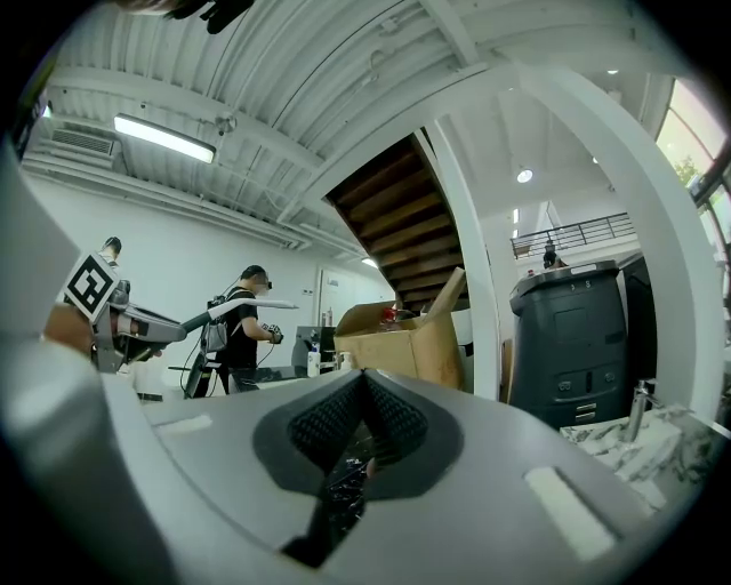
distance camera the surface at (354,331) approximately 111 centimeters
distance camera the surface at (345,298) approximately 368 centimeters
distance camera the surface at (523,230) approximately 423 centimeters
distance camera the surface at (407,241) approximately 214 centimeters
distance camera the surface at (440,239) approximately 199 centimeters
